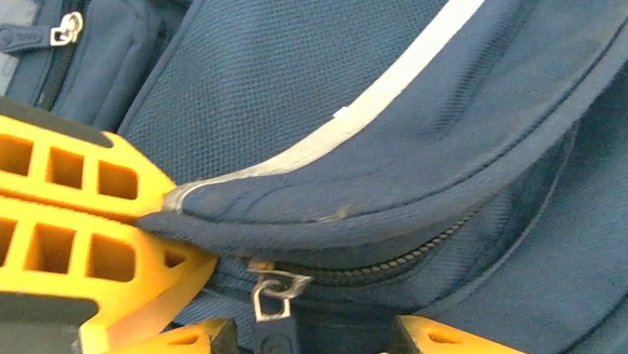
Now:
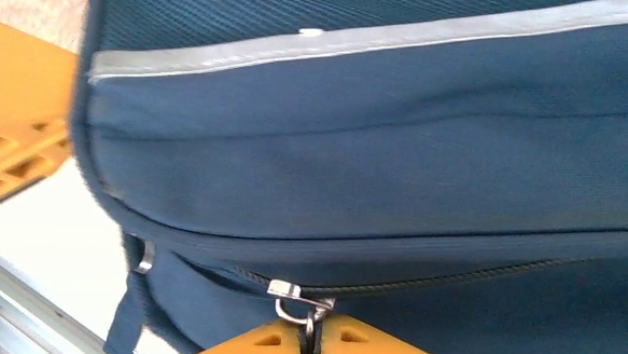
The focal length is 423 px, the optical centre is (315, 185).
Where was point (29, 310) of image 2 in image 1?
out of view
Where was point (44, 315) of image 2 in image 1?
out of view
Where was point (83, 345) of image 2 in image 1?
out of view
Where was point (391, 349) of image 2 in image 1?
on the gripper
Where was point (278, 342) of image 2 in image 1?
on the gripper
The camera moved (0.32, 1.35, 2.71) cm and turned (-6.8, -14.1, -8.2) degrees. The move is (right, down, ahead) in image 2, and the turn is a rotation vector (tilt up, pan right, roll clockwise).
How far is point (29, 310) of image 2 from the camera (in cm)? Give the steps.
In image 1: out of view, so can't triangulate
Estimated depth ≈ 31.7 cm
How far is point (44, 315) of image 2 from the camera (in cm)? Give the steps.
In image 1: out of view, so can't triangulate
Estimated depth ≈ 31.2 cm
